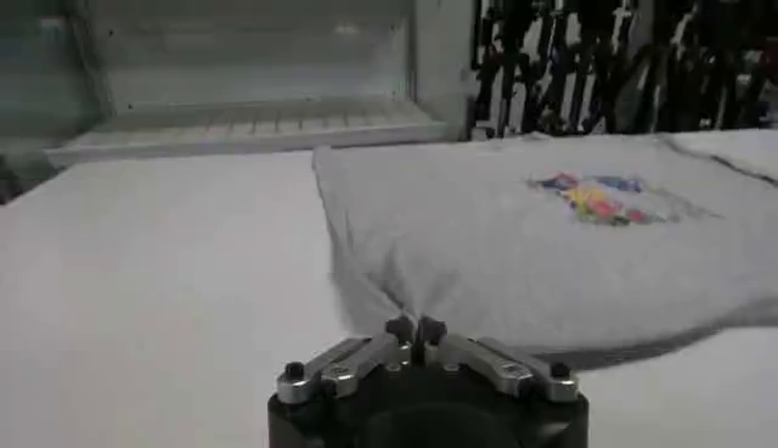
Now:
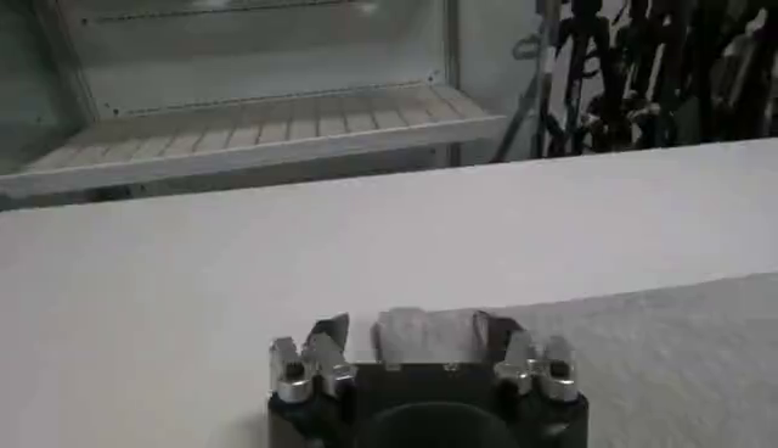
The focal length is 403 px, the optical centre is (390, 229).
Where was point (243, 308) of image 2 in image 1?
[264, 202]
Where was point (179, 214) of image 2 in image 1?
[214, 165]
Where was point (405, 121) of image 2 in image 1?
[371, 123]
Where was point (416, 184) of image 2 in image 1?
[368, 154]
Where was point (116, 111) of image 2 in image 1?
[130, 106]
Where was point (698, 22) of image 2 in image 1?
[599, 61]
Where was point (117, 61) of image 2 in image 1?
[135, 65]
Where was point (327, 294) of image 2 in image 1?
[310, 197]
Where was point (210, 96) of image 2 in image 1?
[211, 98]
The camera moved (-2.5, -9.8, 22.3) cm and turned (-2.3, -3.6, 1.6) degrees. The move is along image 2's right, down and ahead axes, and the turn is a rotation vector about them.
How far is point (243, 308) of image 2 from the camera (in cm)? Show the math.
Same point in image 1: (264, 202)
Lens distortion: small
With the camera's turn undone = (264, 202) rotated by (2.3, 3.6, -1.6) degrees = (290, 189)
Shift in y = 189 - 308 = -119 px
Pixels from centre = 189 - 229 = -40 px
Depth = (focal length * move down - pixels from centre * move ahead) / shift = (403 * (-9.8) - (-40) * 22.3) / (-119) = (-3949.4 - (-892)) / (-119) = -3057.4 / (-119) = 25.7 cm
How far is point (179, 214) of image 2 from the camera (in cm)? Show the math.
Same point in image 1: (214, 165)
Lens distortion: small
With the camera's turn undone = (214, 165) rotated by (2.3, 3.6, -1.6) degrees = (240, 155)
Shift in x = 240 - 179 = 61 px
Pixels from centre = 240 - 390 = -150 px
Depth = (focal length * move right - pixels from centre * move ahead) / shift = (403 * (-2.5) - (-150) * 22.3) / 61 = (-1007.5 - (-3345)) / 61 = 2337.5 / 61 = 38.3 cm
